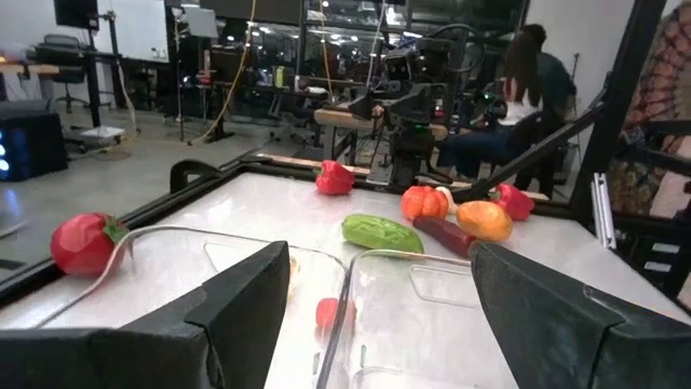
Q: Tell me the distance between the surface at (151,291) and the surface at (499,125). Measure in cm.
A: 211.0 cm
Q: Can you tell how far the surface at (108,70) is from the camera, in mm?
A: 4389 mm
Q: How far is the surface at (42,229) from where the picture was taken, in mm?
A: 2089 mm
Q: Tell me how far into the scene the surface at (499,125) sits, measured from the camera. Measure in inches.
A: 82.0 in
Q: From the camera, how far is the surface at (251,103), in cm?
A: 463.8 cm
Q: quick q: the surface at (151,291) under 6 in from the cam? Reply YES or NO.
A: NO
